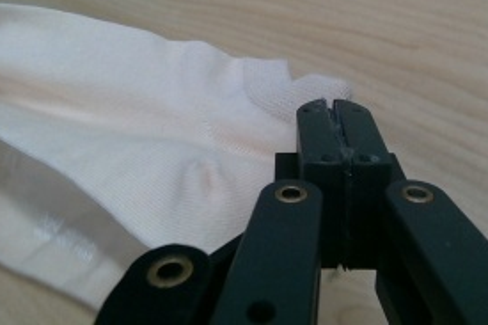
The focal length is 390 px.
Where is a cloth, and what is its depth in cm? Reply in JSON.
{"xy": [135, 125], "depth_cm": 16.2}
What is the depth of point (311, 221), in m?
0.065
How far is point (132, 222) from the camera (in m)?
0.112
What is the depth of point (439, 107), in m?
0.177
